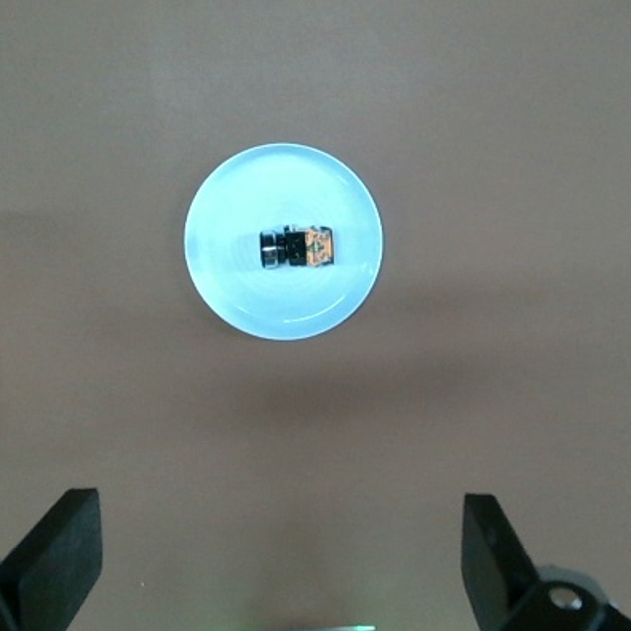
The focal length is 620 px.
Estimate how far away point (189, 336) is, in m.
0.610
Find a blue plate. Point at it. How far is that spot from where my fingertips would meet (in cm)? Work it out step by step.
Where the fingertips would meet: at (287, 508), depth ≈ 16.4 cm
Blue plate: at (272, 186), depth ≈ 58.4 cm
Forward = object depth − fingertip depth = 58.4 − 16.4 = 42.0 cm
Right of the fingertips ≈ -4.2 cm
Down from the fingertips ≈ -15.2 cm
Straight-line distance = √(forward² + right² + down²) = √(42.0² + (-4.2)² + (-15.2)²) = 44.9 cm
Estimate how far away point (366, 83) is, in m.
0.571
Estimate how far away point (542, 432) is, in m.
0.642
